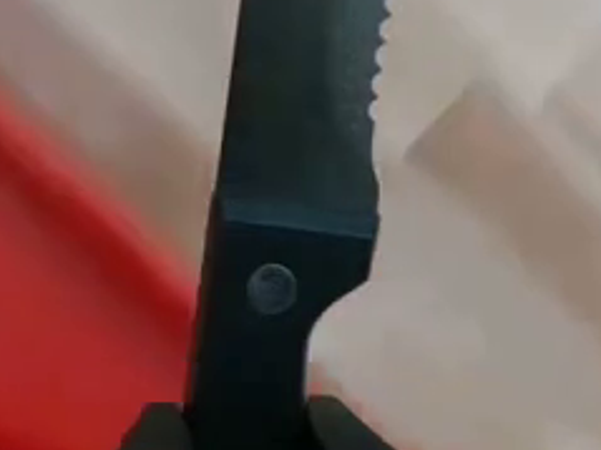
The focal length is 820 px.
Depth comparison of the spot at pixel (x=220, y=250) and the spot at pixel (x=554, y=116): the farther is the spot at pixel (x=554, y=116).
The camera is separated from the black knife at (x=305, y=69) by 0.099 metres.
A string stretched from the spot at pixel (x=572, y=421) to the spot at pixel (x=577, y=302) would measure 0.045 metres.
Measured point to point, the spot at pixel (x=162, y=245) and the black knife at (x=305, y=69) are 0.199 metres apart.
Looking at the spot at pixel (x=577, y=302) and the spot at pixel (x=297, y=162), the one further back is the spot at pixel (x=577, y=302).
